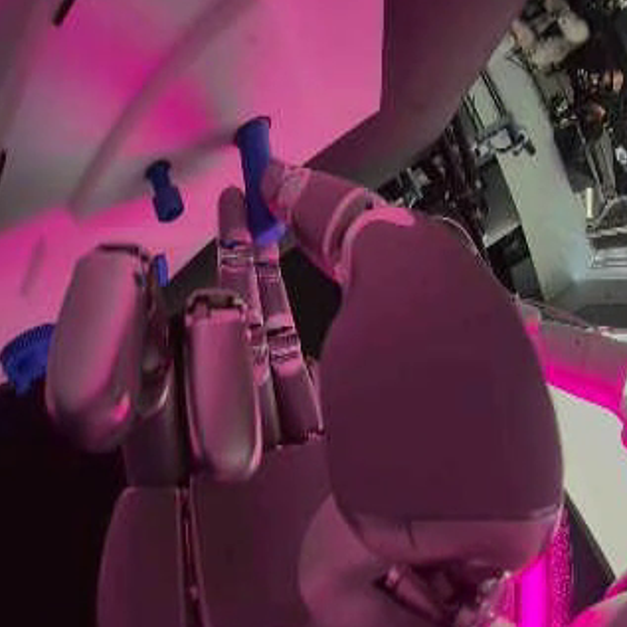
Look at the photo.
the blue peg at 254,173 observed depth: 118 mm
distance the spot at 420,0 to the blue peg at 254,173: 118 mm
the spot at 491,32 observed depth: 149 mm
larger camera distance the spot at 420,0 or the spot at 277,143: The spot at 277,143
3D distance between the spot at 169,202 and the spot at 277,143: 86 mm
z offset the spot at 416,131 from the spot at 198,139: 220 mm
